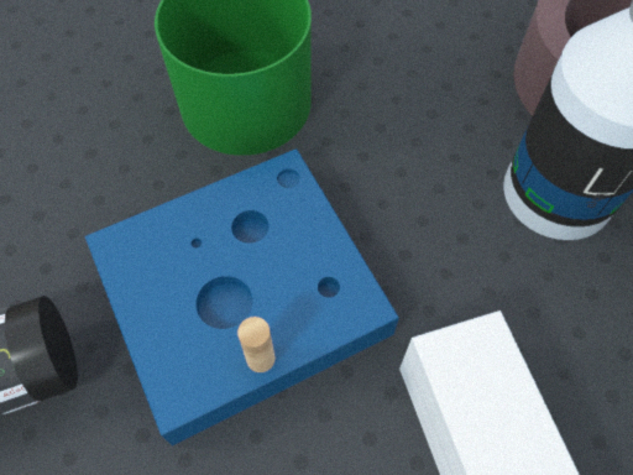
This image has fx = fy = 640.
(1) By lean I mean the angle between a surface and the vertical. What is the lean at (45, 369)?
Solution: 42°
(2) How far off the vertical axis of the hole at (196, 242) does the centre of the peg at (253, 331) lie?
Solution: 2.8 inches
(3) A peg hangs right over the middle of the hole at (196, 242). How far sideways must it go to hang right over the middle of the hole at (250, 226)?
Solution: 1.1 inches
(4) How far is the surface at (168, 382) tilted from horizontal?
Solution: 0°
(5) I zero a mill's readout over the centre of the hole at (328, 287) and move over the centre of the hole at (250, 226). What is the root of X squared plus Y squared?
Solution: 2.1 inches
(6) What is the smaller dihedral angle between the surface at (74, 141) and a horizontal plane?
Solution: 0°
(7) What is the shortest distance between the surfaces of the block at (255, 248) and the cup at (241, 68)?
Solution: 0.9 inches
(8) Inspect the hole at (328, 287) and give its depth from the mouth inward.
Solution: 0.3 inches
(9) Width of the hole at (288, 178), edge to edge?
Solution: 0.5 inches
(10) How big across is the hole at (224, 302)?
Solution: 1.1 inches
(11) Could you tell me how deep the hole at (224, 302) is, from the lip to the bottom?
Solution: 0.4 inches
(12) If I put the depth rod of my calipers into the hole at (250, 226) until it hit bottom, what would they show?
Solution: 0.4 inches
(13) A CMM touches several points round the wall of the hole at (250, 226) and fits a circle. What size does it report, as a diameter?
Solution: 0.8 inches
